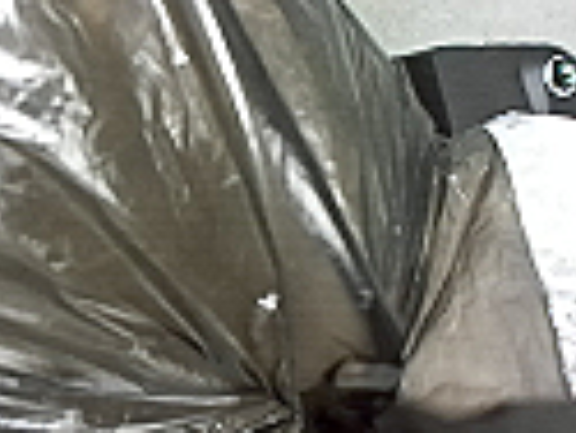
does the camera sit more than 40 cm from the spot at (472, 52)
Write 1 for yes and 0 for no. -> 1
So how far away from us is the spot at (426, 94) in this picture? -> Roughly 54.6 cm.
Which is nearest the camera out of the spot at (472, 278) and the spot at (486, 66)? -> The spot at (472, 278) is nearer the lens.
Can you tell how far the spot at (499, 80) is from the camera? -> Close to 55.5 cm.
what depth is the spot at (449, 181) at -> It's roughly 15.5 cm from the lens.
